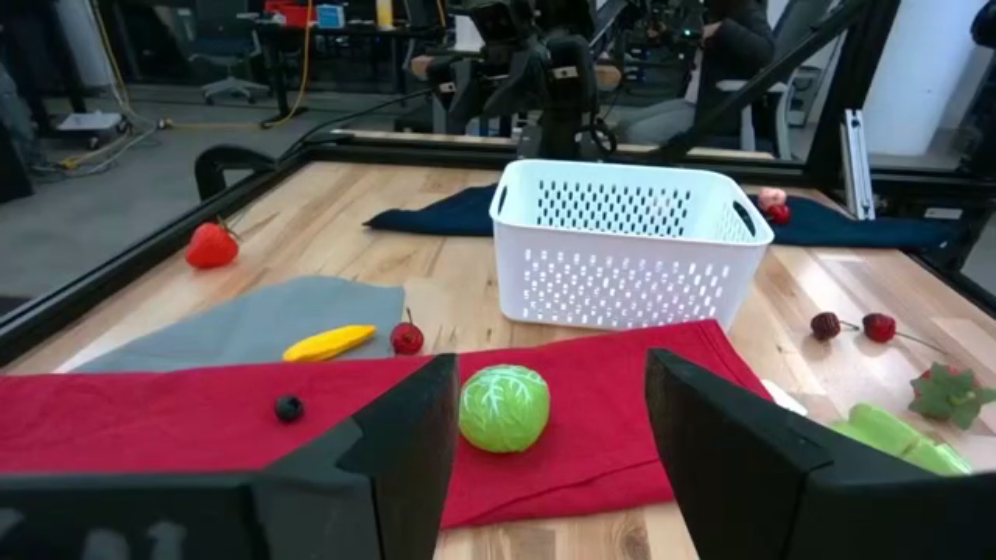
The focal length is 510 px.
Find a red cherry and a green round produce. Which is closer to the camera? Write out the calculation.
Red cherry: at (406, 335), depth ≈ 34.8 cm
Green round produce: at (506, 391), depth ≈ 24.4 cm
Compare the depths: 24.4 < 34.8
Answer: green round produce
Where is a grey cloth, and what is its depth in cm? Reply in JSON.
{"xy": [243, 333], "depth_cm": 34.8}
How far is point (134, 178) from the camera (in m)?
3.09
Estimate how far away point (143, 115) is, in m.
4.17
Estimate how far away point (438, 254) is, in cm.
48.7
